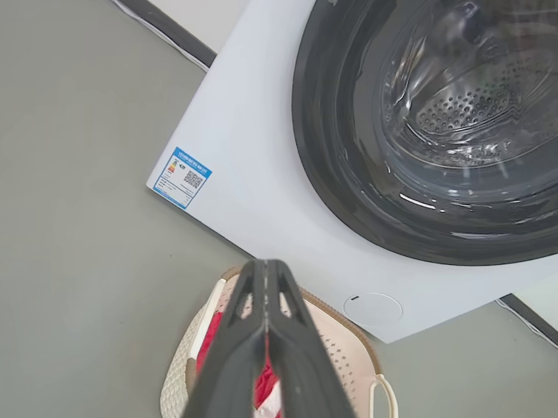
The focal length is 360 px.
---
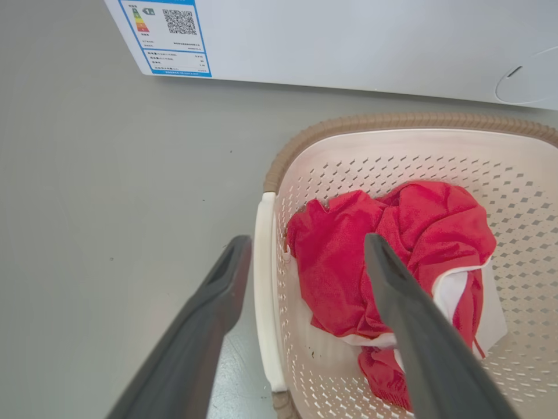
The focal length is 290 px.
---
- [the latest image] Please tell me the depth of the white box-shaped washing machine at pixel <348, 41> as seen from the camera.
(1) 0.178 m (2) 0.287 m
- (2) 0.287 m
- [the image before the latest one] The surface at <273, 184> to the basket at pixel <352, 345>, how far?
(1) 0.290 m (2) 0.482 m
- (1) 0.290 m
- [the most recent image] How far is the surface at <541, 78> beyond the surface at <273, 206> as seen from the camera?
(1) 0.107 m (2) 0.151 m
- (1) 0.107 m
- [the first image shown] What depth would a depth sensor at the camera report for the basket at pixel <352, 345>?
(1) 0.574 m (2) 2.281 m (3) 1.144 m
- (1) 0.574 m
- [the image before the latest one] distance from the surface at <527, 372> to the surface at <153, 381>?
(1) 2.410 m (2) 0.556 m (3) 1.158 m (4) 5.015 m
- (3) 1.158 m
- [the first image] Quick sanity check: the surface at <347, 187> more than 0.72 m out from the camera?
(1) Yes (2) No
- (2) No
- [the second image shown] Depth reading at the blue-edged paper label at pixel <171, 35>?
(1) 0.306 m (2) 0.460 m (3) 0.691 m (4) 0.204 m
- (1) 0.306 m
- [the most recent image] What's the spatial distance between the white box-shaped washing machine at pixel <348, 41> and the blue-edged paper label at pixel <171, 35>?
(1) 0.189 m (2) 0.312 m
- (1) 0.189 m
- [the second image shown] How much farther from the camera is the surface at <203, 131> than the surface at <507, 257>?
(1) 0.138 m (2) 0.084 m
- (2) 0.084 m
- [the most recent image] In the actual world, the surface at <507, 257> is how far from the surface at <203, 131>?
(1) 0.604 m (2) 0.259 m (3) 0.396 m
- (3) 0.396 m
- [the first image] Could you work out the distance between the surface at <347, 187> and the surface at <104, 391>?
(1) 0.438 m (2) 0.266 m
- (1) 0.438 m
